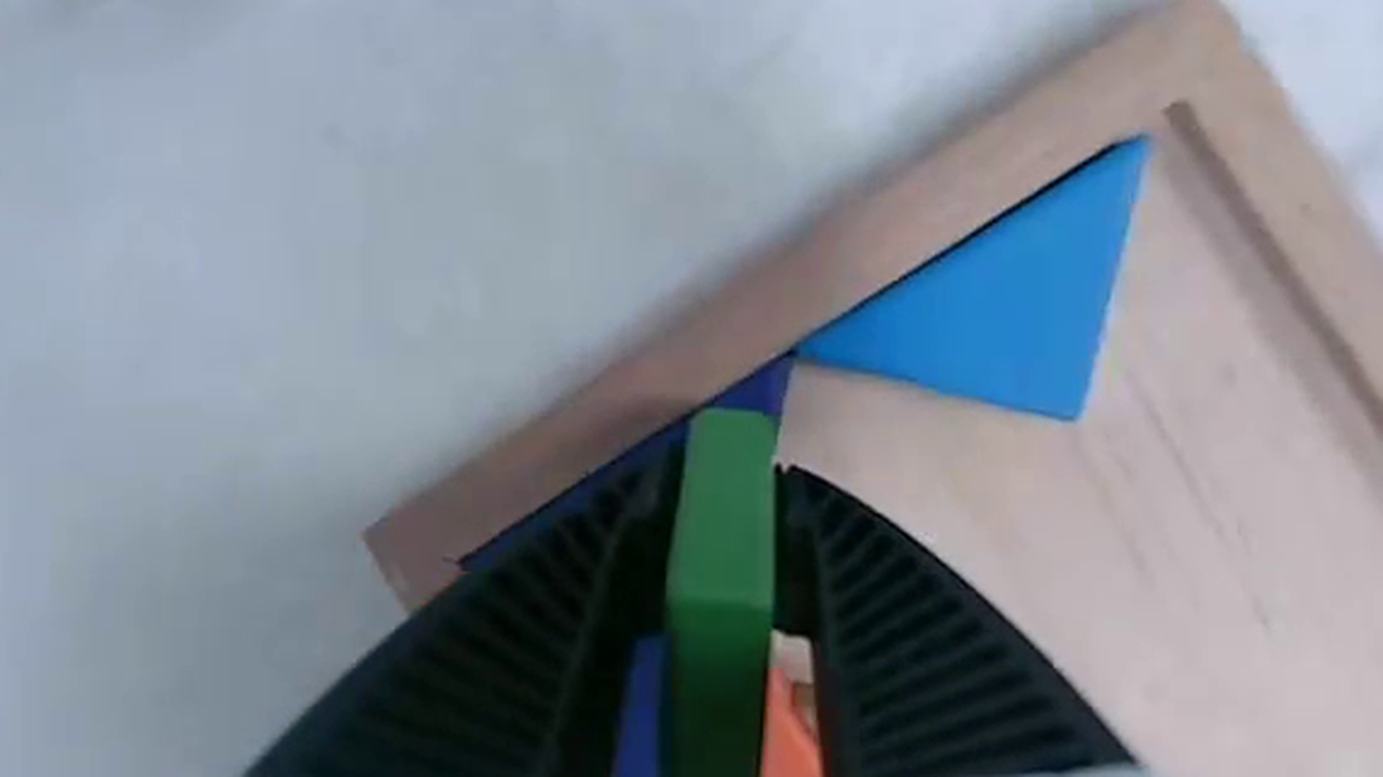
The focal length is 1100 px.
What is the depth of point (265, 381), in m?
0.157
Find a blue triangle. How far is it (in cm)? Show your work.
Pixel: (996, 308)
Opposite edges: (966, 240), (1076, 414)
Span in the image = √((1076 - 966)² + (414 - 240)²) = 206 px
Physical span ≈ 2.6 cm
Depth = focal length · physical span / span in the image = 1100 · 2.6 / 206 = 13.9 cm
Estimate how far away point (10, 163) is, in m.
0.158
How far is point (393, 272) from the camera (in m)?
0.153
